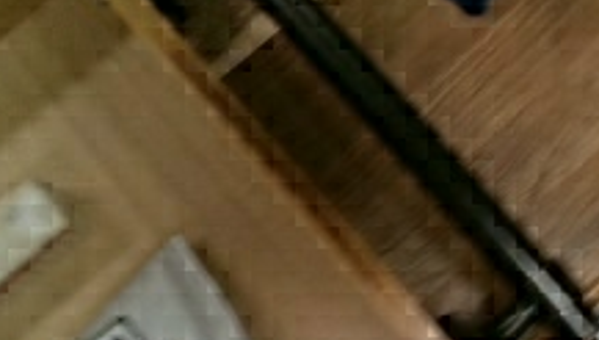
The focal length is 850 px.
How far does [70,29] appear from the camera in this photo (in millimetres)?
461

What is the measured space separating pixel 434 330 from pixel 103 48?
0.234m

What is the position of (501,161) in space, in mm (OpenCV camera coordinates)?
(103, -5, 431)

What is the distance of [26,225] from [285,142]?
130 mm

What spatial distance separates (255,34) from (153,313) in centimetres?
15.6

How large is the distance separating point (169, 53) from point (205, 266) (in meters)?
0.116

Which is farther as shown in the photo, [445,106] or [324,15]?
[445,106]

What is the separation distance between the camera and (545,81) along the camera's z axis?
0.435 meters

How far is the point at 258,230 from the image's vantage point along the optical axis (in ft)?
1.398

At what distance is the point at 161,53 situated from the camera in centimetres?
36.1

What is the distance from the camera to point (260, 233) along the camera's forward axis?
42.6 centimetres

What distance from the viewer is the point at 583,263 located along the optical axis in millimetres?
415

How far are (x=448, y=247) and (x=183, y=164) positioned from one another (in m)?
0.140

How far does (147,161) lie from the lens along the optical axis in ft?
1.447

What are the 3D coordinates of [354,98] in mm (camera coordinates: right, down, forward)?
(24, -32, 378)

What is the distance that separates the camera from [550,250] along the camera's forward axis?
16.50 inches

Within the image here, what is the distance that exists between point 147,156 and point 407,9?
15.4 centimetres

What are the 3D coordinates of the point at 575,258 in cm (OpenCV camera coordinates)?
(13.9, 4.4, 41.6)

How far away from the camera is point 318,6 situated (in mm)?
388

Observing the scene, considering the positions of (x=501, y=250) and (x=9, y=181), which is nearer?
(x=501, y=250)

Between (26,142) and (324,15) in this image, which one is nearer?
(324,15)
